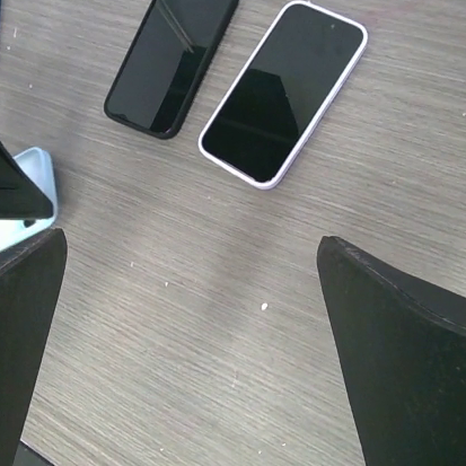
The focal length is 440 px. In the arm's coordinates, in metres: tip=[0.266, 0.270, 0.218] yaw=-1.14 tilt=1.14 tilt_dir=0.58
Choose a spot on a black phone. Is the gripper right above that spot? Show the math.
Black phone: pixel (191, 9)
Where the gripper would land: (271, 280)
Gap right in the image ≈ -0.059 m
Gap up in the image ≈ 0.233 m
Image right, in the arm's axes = (cos(yaw), sin(yaw)) = (cos(-1.14), sin(-1.14)) = (0.418, -0.909)
Image up, in the arm's axes = (-sin(yaw), cos(yaw)) = (0.909, 0.418)
Move = gap right * image right + gap up * image up = -0.059 * (0.418, -0.909) + 0.233 * (0.909, 0.418) = (0.187, 0.151) m
Target = tip + move = (0.266, 0.270) + (0.187, 0.151) = (0.453, 0.421) m
Distance to move = sqrt(0.187^2 + 0.151^2) = 0.240 m
Lined up (within 0.02 m)? 0.240 >= 0.02, so no
